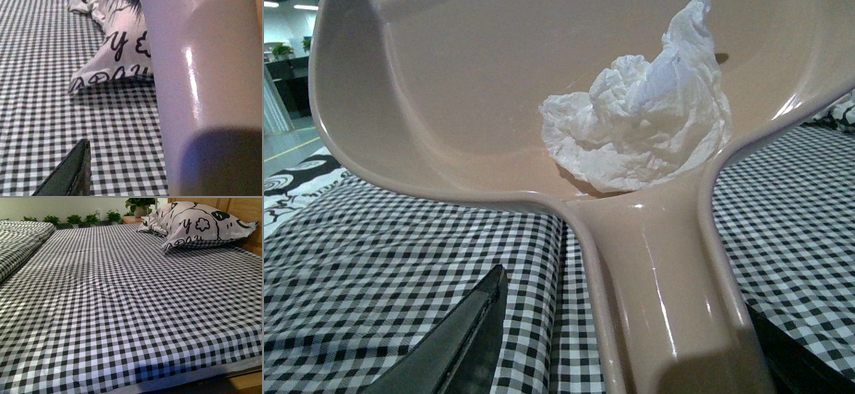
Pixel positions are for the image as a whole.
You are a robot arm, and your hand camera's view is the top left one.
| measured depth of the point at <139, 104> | 765 millimetres. |
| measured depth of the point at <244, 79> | 72 millimetres. |
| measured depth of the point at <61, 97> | 772 millimetres. |
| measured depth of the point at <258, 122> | 70 millimetres. |
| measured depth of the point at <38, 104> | 746 millimetres. |
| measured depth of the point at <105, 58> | 741 millimetres. |
